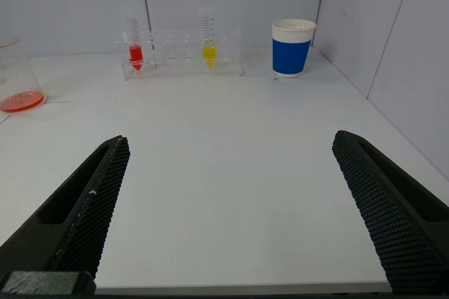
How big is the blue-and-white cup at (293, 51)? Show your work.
Actual size ≈ 11.1 cm
Edge pixels: (293, 19), (293, 77)
Apparent size = 77 − 19 = 58 px
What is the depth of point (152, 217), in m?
0.27
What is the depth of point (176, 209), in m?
0.28
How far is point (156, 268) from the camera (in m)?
0.23
